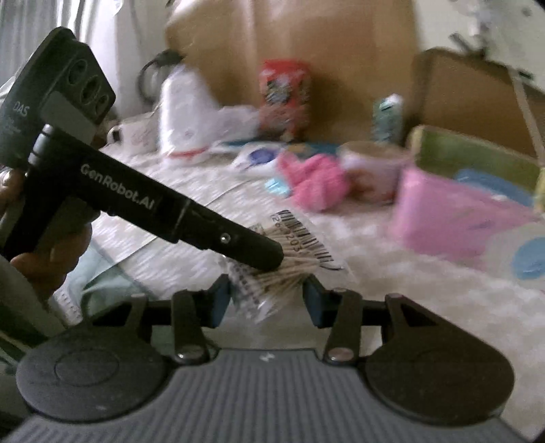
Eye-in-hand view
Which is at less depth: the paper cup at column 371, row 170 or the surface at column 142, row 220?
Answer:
the surface at column 142, row 220
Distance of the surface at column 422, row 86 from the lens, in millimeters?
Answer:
401 millimeters
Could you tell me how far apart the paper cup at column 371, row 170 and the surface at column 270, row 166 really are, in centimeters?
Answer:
14.2 centimeters
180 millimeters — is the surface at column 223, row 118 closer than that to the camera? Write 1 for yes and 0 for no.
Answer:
0
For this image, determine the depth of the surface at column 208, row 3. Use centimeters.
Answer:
53.8 centimeters
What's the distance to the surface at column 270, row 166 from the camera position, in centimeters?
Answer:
34.3 centimeters
